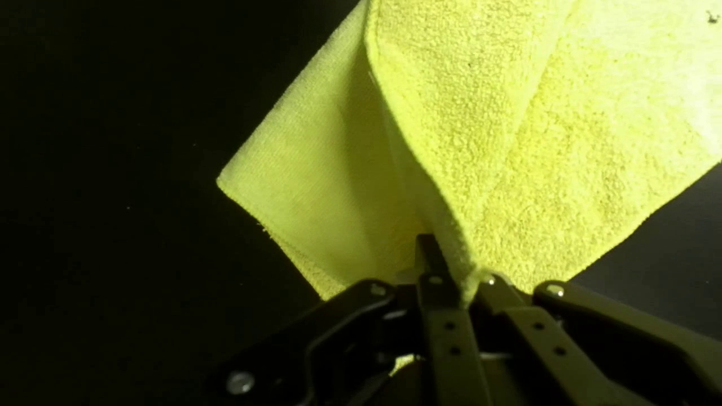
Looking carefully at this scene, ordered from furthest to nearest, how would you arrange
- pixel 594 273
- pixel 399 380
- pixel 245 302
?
pixel 245 302, pixel 594 273, pixel 399 380

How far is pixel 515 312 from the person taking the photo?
4.02 inches

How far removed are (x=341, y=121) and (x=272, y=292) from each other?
120 mm

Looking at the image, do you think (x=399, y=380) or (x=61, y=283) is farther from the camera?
(x=61, y=283)

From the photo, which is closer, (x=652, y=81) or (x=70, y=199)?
(x=652, y=81)

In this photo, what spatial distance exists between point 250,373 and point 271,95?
169mm

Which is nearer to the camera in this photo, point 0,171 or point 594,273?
point 594,273

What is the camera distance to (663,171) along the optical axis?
188mm

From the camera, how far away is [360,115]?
0.179 meters

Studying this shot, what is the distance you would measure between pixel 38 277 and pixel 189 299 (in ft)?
0.336

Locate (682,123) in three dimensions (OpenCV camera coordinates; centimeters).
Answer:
(14.6, -3.7, 18.8)

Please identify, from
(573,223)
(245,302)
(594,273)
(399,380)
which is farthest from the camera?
(245,302)

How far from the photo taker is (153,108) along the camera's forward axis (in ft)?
0.767

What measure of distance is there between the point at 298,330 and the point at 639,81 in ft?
0.616

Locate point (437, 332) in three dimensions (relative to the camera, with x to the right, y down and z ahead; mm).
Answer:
(17, 29, 95)

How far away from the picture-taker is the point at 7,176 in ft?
0.830

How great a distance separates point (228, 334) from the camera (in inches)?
10.09

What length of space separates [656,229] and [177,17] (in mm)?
274

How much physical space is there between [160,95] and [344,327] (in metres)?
0.192

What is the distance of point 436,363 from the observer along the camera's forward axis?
3.30 inches

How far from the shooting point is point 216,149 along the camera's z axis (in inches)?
9.21

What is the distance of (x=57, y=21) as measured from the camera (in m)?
0.231

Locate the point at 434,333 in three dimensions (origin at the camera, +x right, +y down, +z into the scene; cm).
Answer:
(1.6, 2.9, 9.4)
